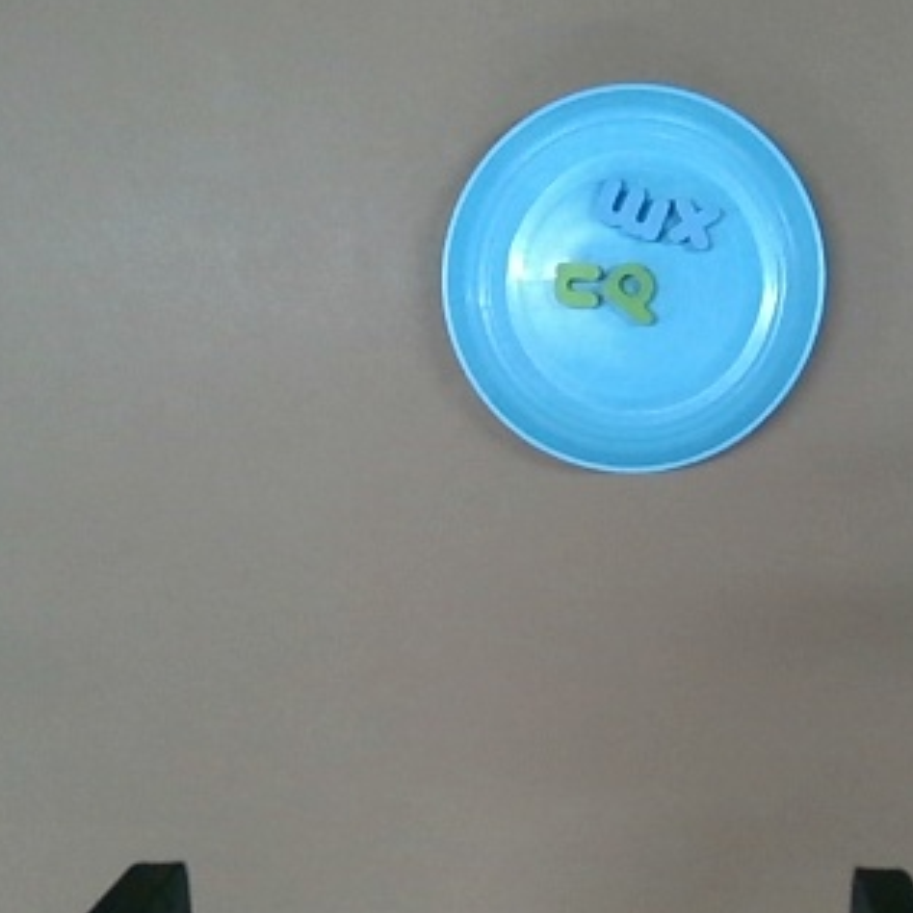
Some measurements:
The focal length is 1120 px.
* **camera depth of the blue plate at pixel 634,249:** 0.599 meters
* **the blue plate at pixel 634,249 width (real):** 0.199 meters
